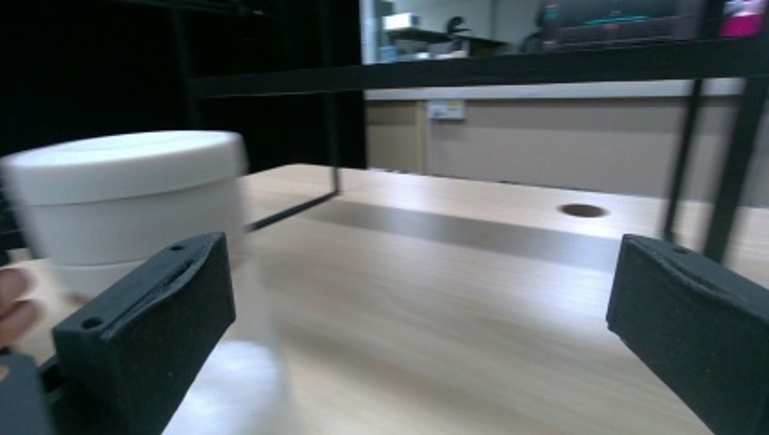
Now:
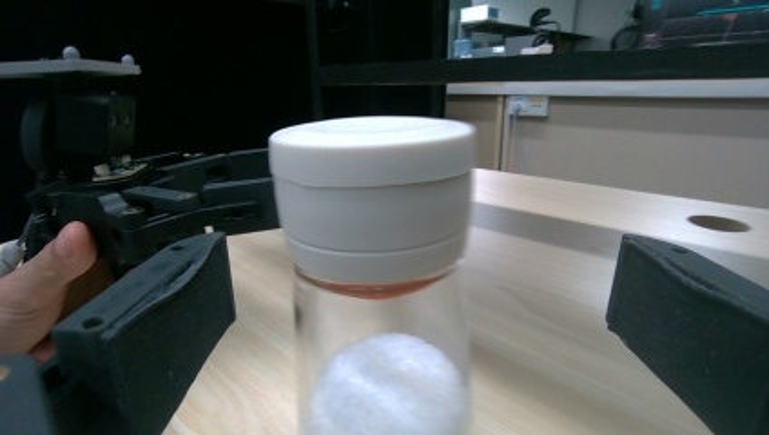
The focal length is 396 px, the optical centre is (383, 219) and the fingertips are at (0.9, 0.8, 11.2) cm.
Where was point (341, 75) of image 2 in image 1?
[212, 86]
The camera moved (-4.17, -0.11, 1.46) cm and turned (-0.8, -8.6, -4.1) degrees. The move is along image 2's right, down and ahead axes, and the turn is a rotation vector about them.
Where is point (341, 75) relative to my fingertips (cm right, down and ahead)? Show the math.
In image 1: (212, 86)
Lens distortion: small
Corrected for the turn = (212, 86) rotated by (0.8, 8.6, 4.1) degrees = (287, 77)
Disparity in x = 287 − 341 = -54 px
Pixels from centre = 287 − 383 = -96 px
Depth = (focal length × move right − pixels from centre × move ahead) / disparity = (396 × (-4.17) − (-96) × 1.46) / (-54) = (-1651.32 − (-140.16)) / (-54) = -1511.16 / (-54) = 28.0 cm
Right of the camera = (x − centre x) × depth / focal length = (341 − 383) × 28.0 / 396 = -3.0 cm
Down from the camera = (y − centre y) × depth / focal length = (75 − 219) × 28.0 / 396 = -10.2 cm
Offset = (right, down, depth) − fingertips = (-3.0, -10.2, 28.0) − (0.9, 0.8, 11.2) = (-3.9, -11.0, 16.8) cm
If I closed now, would that point be between the fingertips? no
